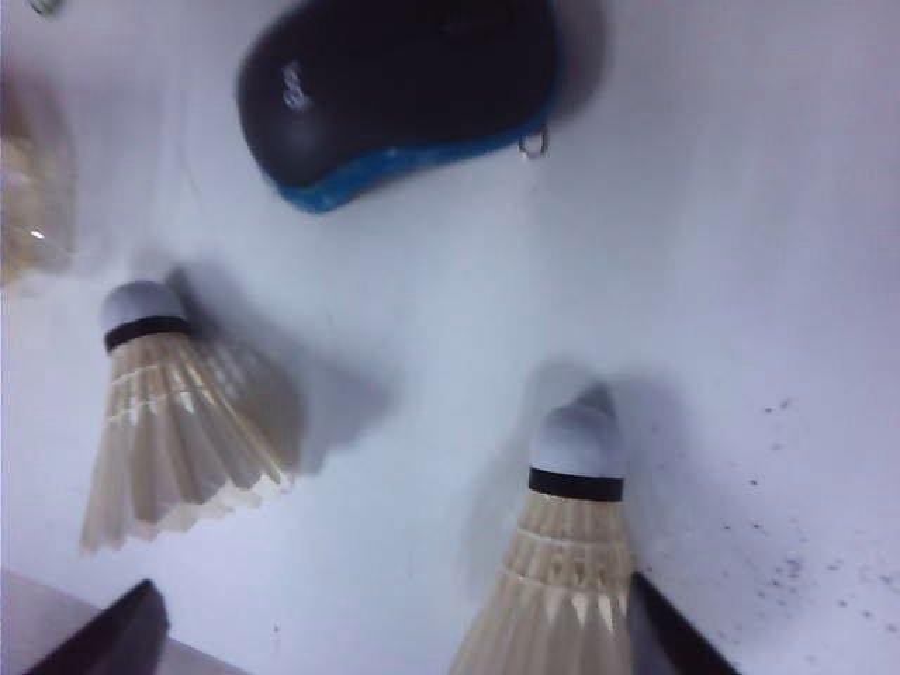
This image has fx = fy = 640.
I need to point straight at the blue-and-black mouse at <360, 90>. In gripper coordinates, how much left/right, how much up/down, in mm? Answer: left: 18 mm, then up: 49 mm
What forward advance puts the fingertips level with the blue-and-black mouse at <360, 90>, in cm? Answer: 11.0 cm
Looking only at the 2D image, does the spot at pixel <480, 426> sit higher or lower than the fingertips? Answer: higher
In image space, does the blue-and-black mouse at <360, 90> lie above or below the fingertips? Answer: above
